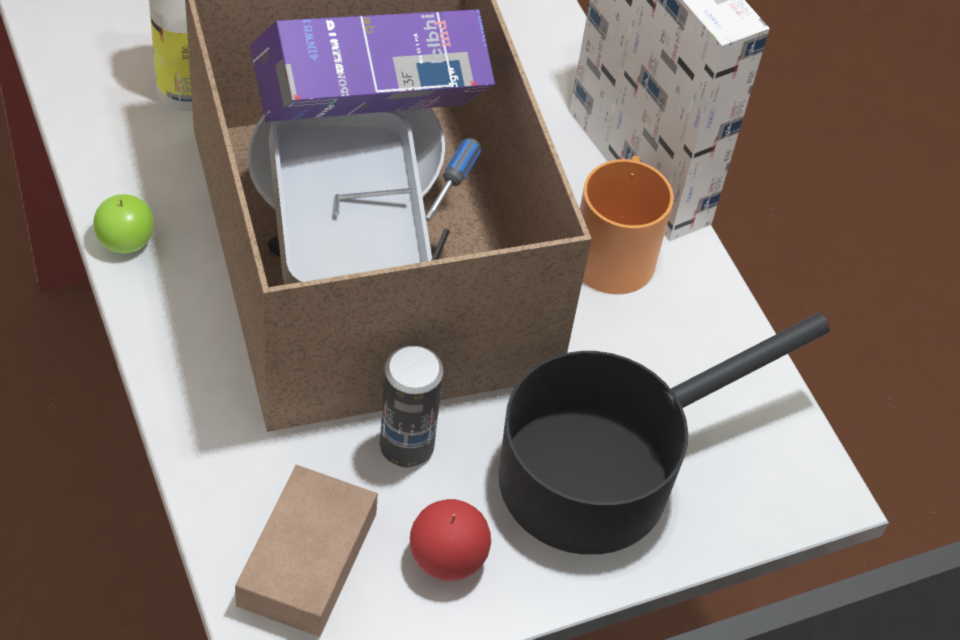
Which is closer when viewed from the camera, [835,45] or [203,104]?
[203,104]

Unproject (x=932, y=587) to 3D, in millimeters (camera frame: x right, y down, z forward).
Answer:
(359, 212, 1387)

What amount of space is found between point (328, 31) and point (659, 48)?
34.2 cm

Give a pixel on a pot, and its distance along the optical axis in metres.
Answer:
(609, 441), 1.709 metres

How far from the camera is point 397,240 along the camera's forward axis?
5.476 ft

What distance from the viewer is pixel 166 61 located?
1873 mm

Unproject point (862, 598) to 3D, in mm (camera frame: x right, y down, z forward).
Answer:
(295, 215, 1348)

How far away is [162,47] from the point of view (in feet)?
6.100

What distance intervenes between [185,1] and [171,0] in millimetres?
62

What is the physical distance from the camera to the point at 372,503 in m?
1.603

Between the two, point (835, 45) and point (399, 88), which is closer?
point (399, 88)

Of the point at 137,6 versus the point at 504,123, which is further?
the point at 137,6

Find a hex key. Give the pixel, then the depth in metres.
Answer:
(366, 194), 1.674 metres

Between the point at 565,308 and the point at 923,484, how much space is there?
3.293 feet

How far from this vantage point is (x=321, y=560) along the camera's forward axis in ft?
5.129

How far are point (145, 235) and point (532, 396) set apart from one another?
17.05 inches

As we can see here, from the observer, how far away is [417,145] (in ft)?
5.837

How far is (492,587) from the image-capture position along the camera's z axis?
1607mm

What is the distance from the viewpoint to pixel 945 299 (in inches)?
105.16
